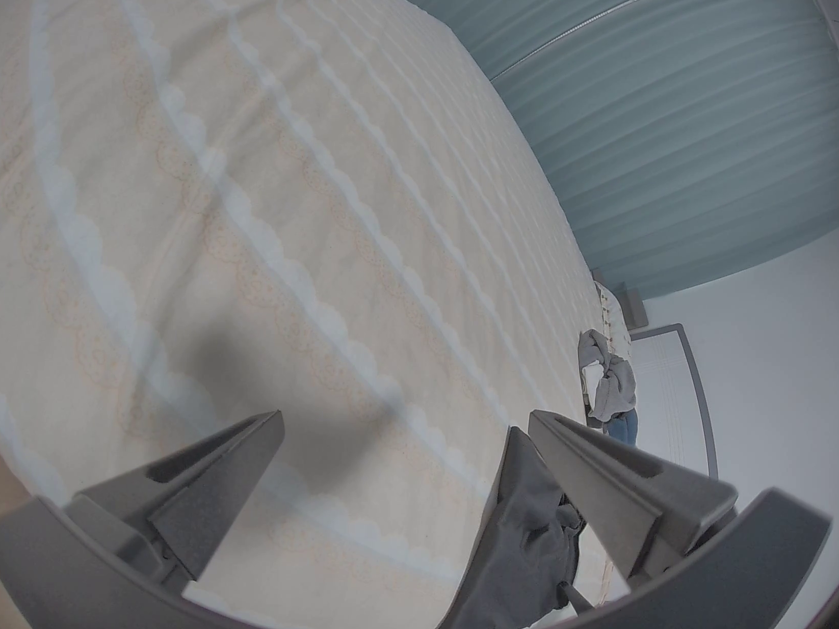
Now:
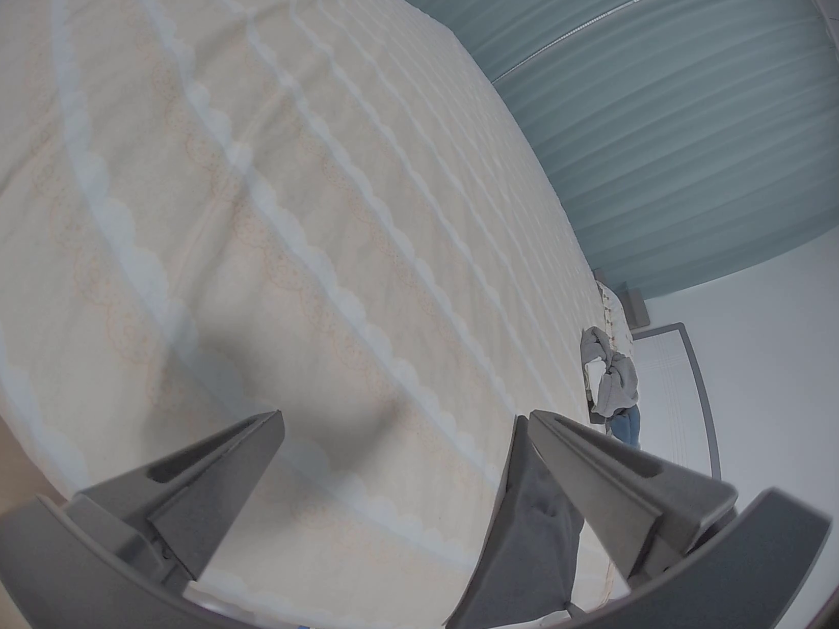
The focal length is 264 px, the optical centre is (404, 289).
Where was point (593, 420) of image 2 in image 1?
[590, 425]
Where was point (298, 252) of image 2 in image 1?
[274, 266]
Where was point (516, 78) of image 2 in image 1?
[514, 76]
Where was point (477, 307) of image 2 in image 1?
[470, 316]
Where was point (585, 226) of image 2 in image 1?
[584, 226]
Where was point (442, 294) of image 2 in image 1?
[431, 304]
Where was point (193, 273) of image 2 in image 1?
[162, 293]
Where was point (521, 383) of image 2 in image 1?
[515, 393]
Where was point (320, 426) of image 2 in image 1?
[298, 449]
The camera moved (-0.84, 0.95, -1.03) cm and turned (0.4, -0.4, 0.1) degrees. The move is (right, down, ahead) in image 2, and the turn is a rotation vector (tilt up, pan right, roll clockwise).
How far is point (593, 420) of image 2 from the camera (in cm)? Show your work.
Same point in image 1: (590, 425)
Lens distortion: too large to triangulate
Depth by eye ~ 50.2 cm
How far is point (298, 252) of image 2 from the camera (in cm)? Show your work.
Same point in image 1: (274, 266)
Lens distortion: too large to triangulate
Depth by eye ~ 14.0 cm
